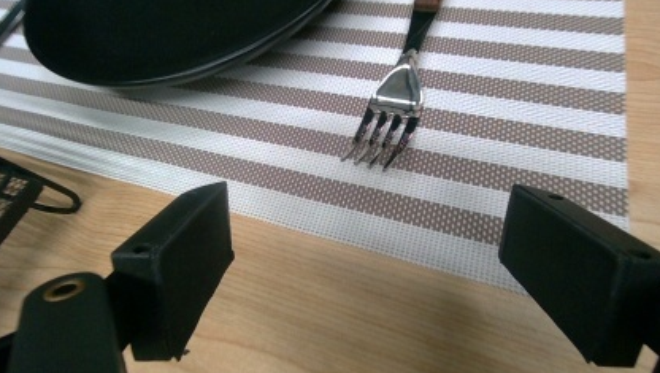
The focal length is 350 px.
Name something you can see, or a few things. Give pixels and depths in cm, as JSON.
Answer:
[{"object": "striped placemat", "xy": [503, 99], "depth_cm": 15.2}, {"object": "black plate", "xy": [154, 34], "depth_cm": 20.3}]

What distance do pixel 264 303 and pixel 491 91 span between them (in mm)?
133

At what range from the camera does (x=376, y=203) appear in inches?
5.54

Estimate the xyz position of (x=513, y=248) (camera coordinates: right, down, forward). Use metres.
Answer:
(0.049, 0.017, 0.091)

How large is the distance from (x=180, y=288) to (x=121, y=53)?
0.593ft

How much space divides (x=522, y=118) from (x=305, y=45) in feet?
0.379

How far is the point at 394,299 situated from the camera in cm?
12.3

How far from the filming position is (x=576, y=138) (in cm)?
13.8

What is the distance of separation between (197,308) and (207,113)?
0.411ft

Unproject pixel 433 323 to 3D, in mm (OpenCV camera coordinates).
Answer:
(36, 47, 118)

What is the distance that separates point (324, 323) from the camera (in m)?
0.124

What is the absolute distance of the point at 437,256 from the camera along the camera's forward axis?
0.418 ft

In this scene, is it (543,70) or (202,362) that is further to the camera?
(543,70)

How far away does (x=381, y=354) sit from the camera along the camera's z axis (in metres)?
0.116

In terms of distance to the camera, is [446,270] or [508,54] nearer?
[446,270]

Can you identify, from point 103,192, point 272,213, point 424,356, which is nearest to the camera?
point 424,356

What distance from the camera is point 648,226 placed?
0.391 ft

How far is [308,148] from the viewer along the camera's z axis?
158mm
